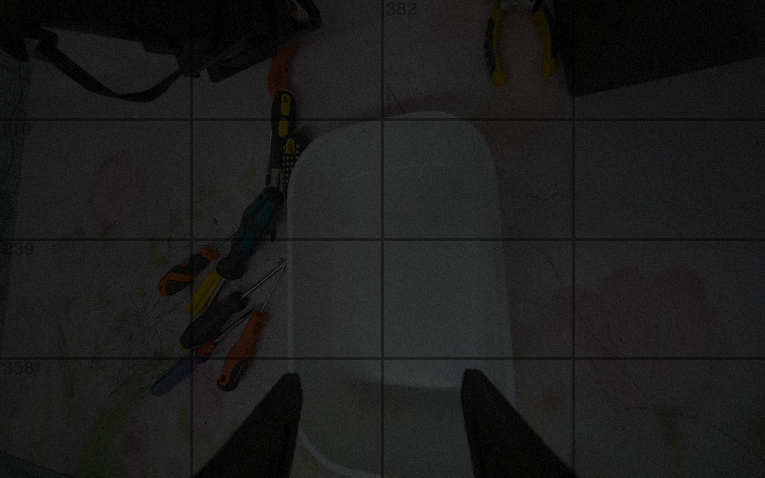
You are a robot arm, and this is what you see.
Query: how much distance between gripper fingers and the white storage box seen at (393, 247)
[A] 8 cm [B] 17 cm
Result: B
